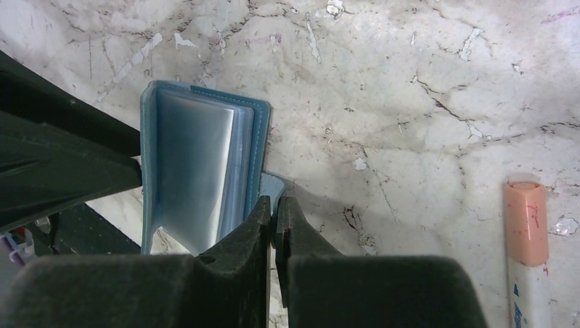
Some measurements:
Would you say the spot at pixel (468, 233) sits under 2.7 in away from the camera?

No.

Is the spot at pixel (556, 63) out past 5.8 in from the camera?

No.

Please tell me the depth of the spot at pixel (259, 203) as seen from the camera. Give it in inches. Round it.

5

What distance separates the spot at pixel (345, 63) from the camera, in inches? Round it.

5

